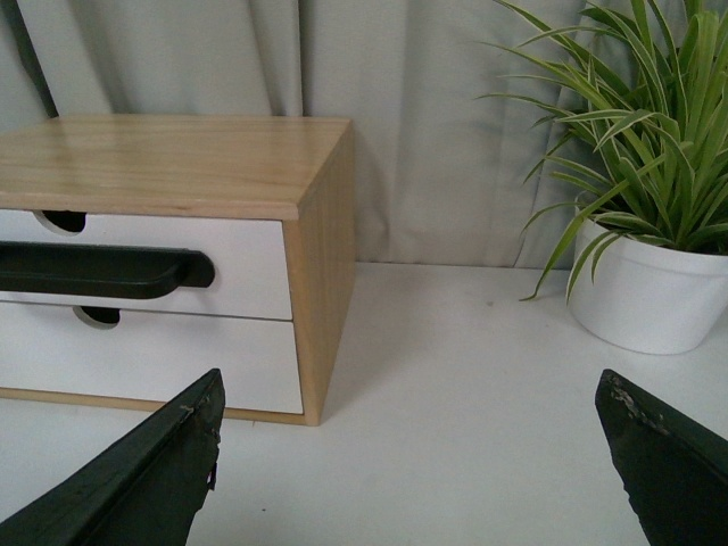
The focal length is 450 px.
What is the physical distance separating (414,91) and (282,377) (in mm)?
343

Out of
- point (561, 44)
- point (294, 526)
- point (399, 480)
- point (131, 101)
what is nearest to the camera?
point (294, 526)

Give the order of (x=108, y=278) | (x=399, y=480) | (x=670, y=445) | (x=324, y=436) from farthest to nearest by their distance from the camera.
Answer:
(x=324, y=436), (x=399, y=480), (x=108, y=278), (x=670, y=445)

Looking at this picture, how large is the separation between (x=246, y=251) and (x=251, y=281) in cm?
2.3

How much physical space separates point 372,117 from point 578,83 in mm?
217

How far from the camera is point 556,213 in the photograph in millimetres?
564

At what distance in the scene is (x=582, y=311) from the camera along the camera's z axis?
1.652 ft

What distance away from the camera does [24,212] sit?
0.310m

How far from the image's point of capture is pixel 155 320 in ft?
1.132

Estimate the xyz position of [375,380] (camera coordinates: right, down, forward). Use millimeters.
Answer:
(11, 100, 446)

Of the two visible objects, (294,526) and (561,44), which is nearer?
(294,526)

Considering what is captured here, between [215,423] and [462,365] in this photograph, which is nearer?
[215,423]

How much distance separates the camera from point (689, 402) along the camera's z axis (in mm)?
418

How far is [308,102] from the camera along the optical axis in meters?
0.516

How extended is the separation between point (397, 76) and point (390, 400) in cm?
34.1

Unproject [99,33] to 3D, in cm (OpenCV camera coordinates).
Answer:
(-29.4, -27.2, 49.8)

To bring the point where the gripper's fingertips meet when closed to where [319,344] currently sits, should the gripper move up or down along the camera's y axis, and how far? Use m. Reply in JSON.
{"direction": "down", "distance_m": 0.031}

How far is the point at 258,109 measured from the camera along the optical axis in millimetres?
515

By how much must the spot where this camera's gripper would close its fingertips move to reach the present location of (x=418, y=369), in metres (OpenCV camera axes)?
(0.046, 0.069, 0.359)

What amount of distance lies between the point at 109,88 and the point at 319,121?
0.852ft

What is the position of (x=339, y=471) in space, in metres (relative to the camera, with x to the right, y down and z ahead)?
(-0.020, 0.153, 0.359)

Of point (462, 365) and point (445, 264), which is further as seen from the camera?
point (445, 264)

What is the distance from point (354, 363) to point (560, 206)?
11.90 inches

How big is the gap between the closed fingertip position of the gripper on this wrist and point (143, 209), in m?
0.258

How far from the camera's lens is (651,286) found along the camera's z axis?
0.427 m

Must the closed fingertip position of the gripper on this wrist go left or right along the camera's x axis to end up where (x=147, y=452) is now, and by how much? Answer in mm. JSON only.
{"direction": "left", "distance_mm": 43}

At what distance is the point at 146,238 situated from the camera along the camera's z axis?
30.9 cm
